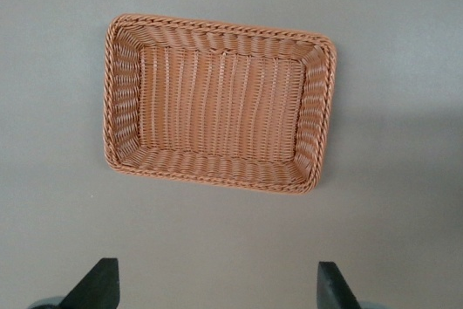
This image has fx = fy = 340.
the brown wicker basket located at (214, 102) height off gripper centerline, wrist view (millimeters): 110 up
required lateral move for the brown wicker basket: left
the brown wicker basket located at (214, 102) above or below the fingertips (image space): above
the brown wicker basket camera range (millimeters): 571
